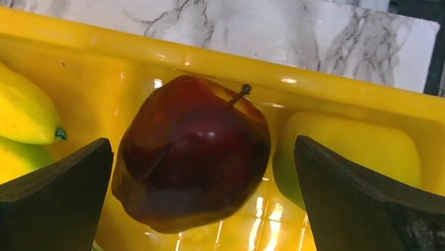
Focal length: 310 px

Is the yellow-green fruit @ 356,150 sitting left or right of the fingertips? right
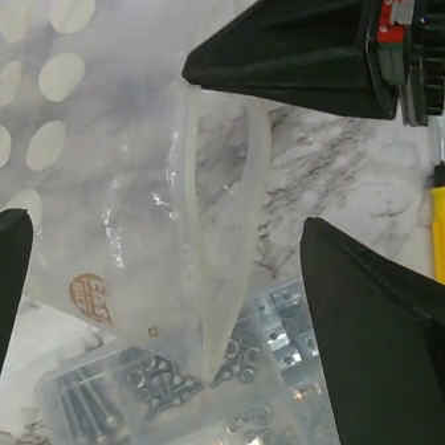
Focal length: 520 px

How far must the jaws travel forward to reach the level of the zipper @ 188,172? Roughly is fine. 5 centimetres
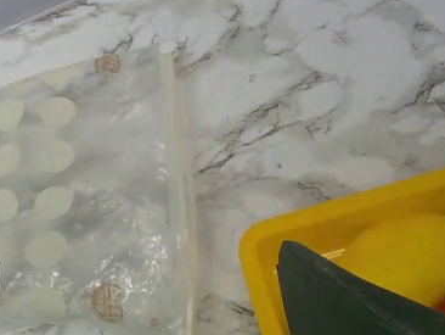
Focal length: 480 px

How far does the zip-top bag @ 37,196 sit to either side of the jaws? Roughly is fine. left by 8 centimetres
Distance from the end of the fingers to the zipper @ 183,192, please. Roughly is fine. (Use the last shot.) 24 centimetres
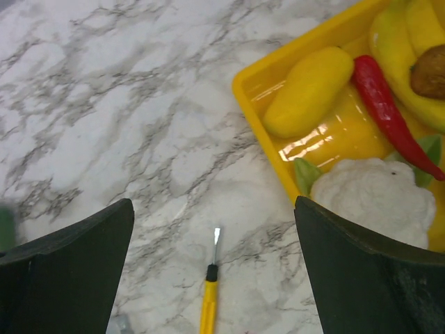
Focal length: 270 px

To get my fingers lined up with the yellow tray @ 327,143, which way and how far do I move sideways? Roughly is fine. right by 13 centimetres
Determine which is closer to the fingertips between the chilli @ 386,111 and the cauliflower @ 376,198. the cauliflower
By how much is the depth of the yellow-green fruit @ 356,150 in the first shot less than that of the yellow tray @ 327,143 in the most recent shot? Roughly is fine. 19 centimetres
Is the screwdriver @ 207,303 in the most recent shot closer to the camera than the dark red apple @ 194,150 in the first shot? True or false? false
